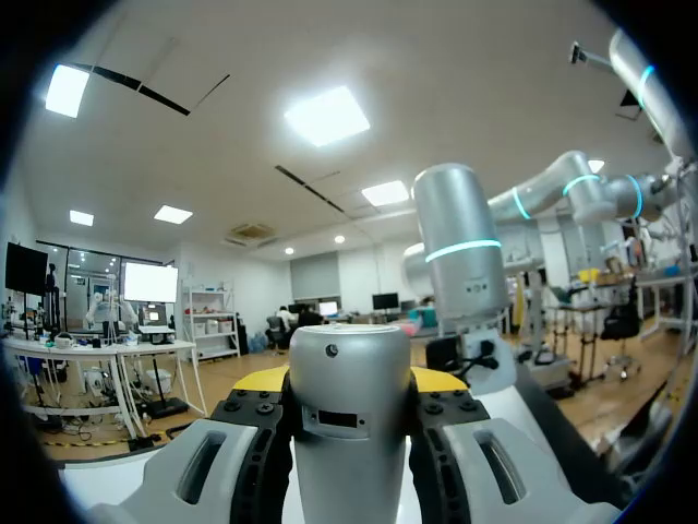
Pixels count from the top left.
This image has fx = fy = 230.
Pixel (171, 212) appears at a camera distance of 9.0 feet.
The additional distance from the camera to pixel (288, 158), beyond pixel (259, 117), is 2.3 feet.
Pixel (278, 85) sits 4.3 feet from the camera.
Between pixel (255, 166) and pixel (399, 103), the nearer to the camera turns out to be pixel (399, 103).
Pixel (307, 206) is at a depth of 11.8 feet.
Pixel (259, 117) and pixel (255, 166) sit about 2.6 feet from each other.
